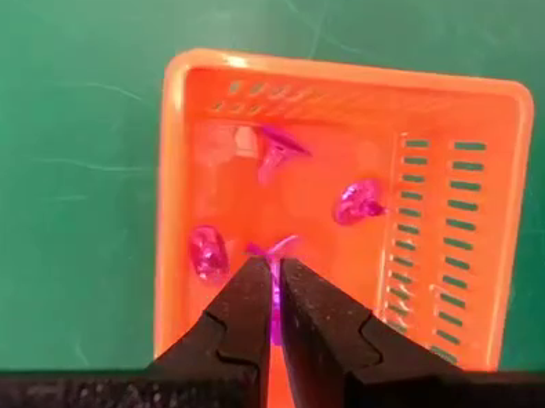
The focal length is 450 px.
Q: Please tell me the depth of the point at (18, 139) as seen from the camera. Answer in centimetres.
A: 15.1 centimetres.
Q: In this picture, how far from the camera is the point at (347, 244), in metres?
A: Around 0.192 metres.
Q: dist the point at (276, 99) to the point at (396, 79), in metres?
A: It comes to 0.037 metres.
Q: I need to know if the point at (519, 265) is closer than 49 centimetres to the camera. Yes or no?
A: Yes.
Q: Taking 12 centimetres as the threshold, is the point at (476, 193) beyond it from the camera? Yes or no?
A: Yes.
